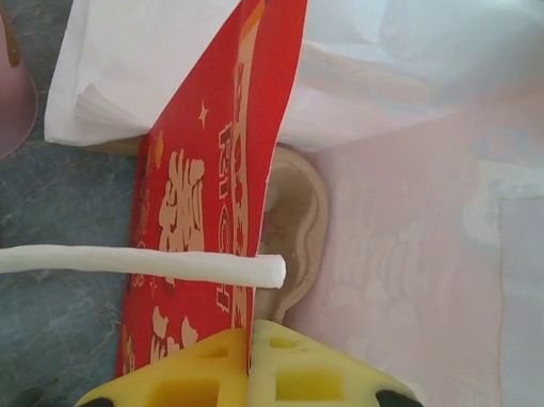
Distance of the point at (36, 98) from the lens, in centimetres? 33.5 centimetres
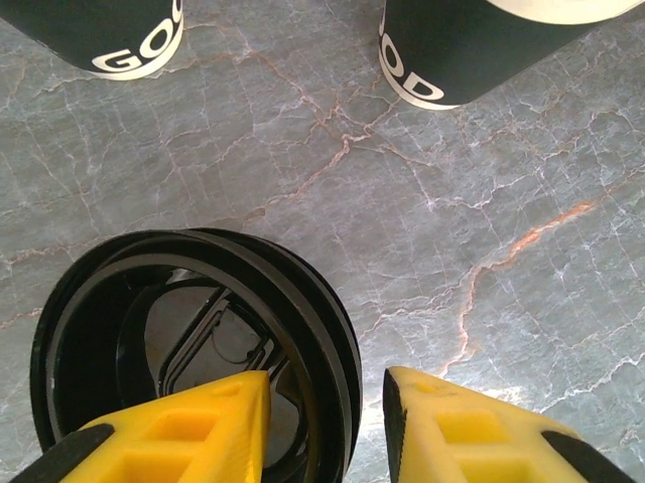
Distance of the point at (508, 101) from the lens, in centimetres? 20.8 centimetres
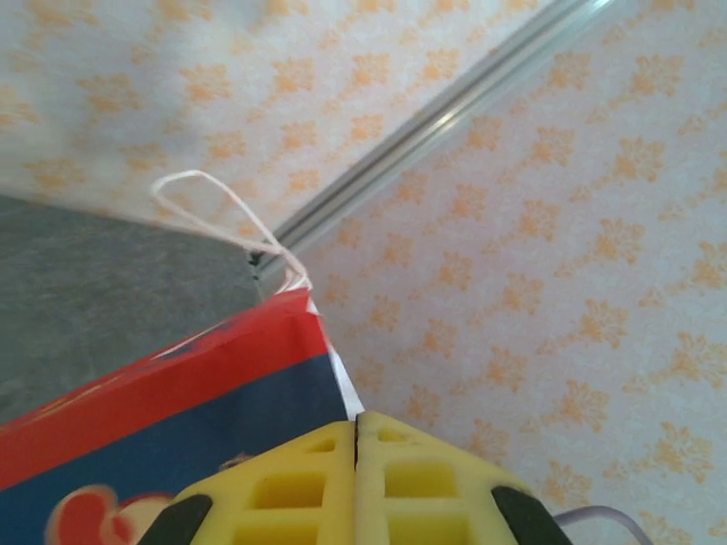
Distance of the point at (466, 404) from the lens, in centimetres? 57.0 centimetres
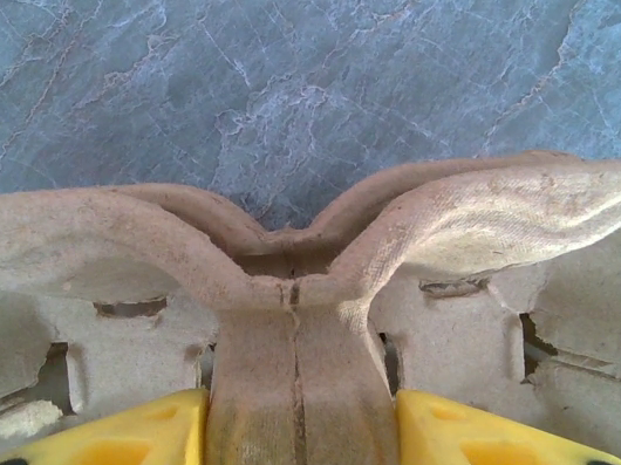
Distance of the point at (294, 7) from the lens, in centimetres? 18.5 centimetres
